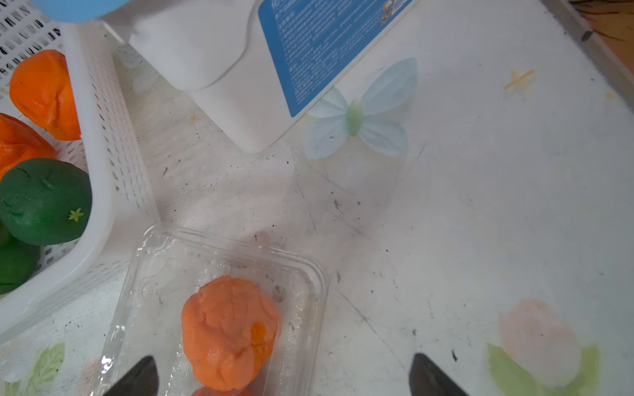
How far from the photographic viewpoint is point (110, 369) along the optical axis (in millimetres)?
212

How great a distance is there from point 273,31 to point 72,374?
0.311 metres

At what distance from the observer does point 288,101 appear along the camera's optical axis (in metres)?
0.212

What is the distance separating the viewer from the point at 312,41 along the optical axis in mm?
185

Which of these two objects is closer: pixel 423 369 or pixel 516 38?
pixel 423 369

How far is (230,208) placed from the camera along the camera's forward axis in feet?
0.785

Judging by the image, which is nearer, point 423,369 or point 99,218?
point 423,369

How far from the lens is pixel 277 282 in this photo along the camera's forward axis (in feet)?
0.714

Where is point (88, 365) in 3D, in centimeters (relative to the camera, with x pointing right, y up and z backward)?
(-20.5, -14.0, -21.5)

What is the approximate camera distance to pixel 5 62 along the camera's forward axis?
290 mm

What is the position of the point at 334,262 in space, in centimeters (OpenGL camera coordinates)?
(1.2, -4.8, -21.7)

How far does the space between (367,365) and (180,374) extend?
0.147 metres

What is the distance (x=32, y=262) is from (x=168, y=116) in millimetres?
186

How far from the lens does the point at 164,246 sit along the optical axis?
237 millimetres

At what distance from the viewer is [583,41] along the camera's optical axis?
0.245m

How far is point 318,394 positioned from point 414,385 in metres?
0.132

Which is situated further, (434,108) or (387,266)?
(434,108)
